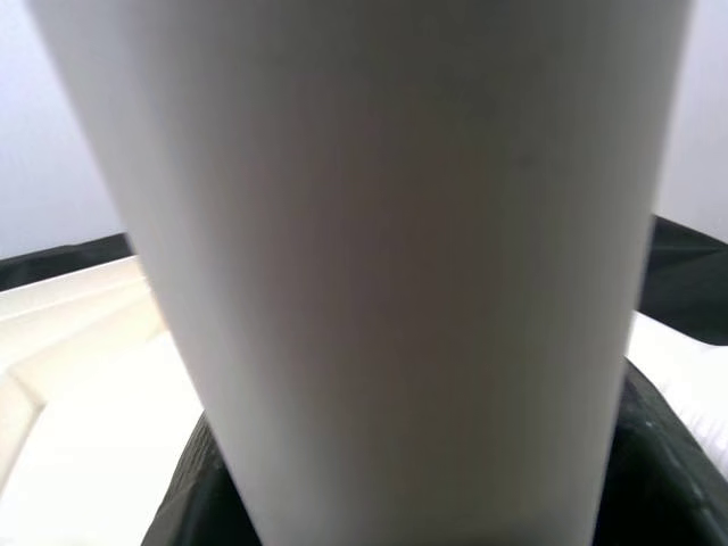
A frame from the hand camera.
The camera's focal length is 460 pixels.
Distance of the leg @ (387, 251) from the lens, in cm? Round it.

5 centimetres

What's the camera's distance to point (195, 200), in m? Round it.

0.05 metres

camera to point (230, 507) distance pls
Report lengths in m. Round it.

0.06 metres

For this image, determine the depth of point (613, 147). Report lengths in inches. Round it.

2 inches

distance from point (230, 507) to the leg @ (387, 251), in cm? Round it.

4 centimetres

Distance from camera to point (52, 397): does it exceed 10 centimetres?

yes

